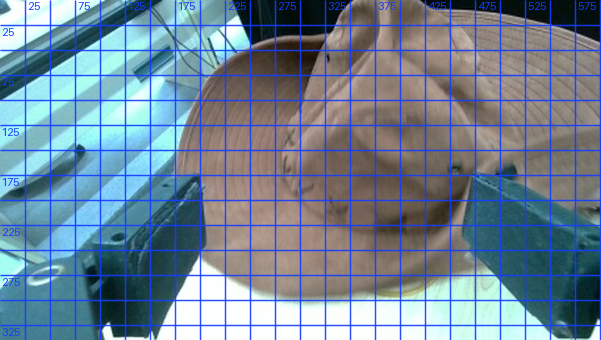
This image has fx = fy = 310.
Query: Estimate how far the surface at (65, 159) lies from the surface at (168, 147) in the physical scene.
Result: The surface at (65, 159) lies at a distance from the surface at (168, 147) of about 0.6 m.
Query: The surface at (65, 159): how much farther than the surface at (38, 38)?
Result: Seen from the camera, the surface at (65, 159) lies further off than the surface at (38, 38) by about 0.6 m.
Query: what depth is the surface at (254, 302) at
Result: The camera is separated from the surface at (254, 302) by 0.4 m.
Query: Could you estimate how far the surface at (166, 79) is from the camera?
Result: From where the picture was taken, the surface at (166, 79) is about 2.0 m away.
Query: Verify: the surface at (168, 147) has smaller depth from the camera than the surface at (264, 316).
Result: No
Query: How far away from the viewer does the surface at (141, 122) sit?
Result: The depth of the surface at (141, 122) is 1.8 m.
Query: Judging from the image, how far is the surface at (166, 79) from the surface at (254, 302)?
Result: The vector from the surface at (166, 79) to the surface at (254, 302) has a length of 1.9 m.
